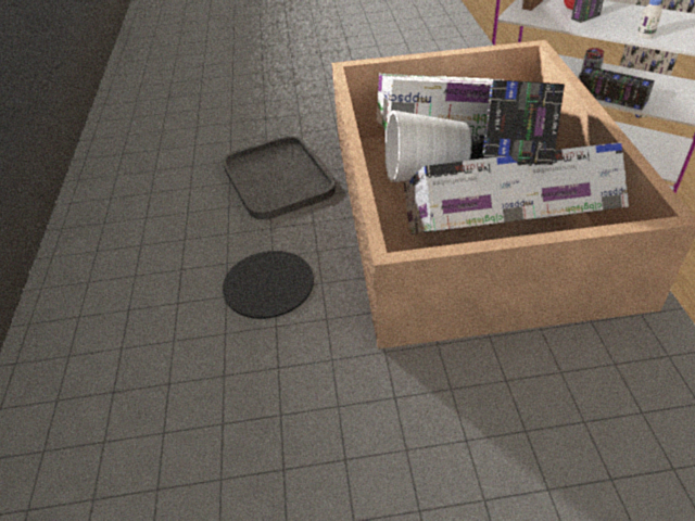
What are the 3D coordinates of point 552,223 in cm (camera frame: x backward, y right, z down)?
(-71.6, 25.1, -4.6)

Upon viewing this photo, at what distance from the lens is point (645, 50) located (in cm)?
243.7

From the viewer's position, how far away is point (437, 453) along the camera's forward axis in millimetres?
515

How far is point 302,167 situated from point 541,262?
40.5cm

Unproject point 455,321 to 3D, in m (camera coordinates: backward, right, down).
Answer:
(-0.585, 0.108, 0.061)

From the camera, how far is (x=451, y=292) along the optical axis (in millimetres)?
553

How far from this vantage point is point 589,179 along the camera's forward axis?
0.571 m

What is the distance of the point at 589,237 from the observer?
1.722 ft

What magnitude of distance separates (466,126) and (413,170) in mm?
79

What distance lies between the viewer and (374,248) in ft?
1.750

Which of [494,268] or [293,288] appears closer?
[494,268]

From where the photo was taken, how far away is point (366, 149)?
85.7 centimetres

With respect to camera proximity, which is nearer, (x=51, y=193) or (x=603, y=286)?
(x=603, y=286)

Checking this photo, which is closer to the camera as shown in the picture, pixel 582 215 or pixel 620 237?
pixel 620 237

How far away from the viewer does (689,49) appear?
165.5cm

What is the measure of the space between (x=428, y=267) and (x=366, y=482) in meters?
0.193

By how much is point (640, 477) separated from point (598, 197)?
258 millimetres
